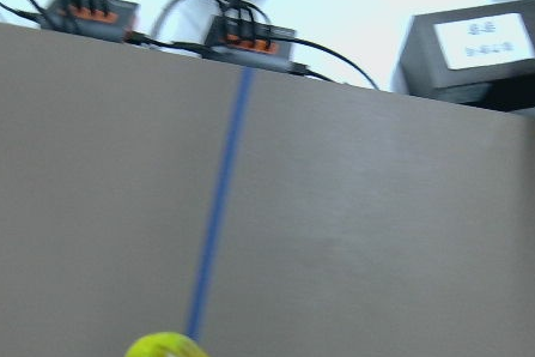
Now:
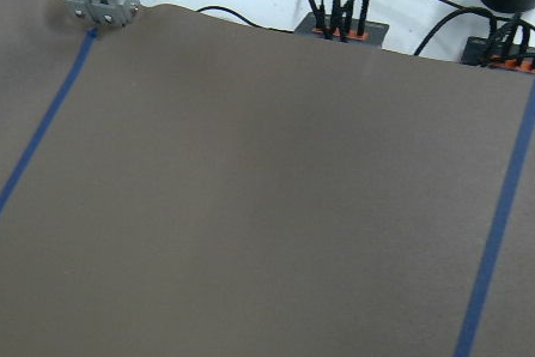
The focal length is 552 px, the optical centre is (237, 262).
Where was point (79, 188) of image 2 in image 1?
out of view
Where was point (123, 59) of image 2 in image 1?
out of view
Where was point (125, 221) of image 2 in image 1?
out of view
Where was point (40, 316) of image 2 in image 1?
out of view
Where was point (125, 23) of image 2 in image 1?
out of view
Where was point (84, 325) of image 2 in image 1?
out of view
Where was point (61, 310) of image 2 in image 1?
out of view
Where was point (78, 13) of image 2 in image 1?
out of view
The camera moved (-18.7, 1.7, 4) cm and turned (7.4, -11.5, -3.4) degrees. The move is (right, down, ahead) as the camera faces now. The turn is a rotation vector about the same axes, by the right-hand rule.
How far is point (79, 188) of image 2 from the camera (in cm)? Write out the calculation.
In image 1: out of view, so can't triangulate
Depth by eye: about 47.8 cm
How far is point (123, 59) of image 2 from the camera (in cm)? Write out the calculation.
In image 1: out of view, so can't triangulate
Depth by eye: about 52.0 cm
